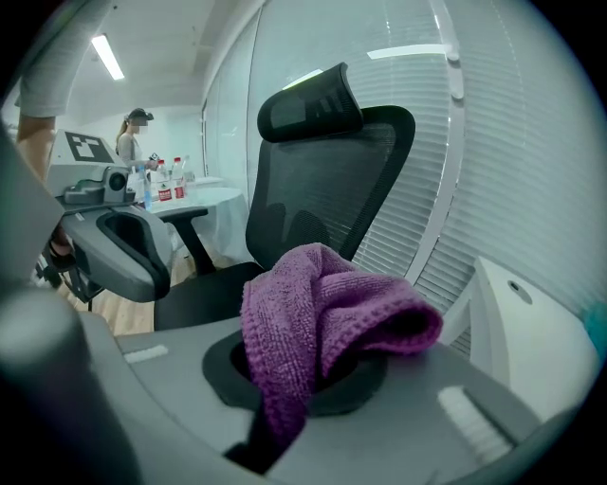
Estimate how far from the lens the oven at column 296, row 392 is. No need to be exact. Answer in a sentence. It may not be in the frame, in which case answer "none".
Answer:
none
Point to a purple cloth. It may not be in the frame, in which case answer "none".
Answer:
column 323, row 307
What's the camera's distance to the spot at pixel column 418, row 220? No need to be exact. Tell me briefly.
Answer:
Around 32 cm.
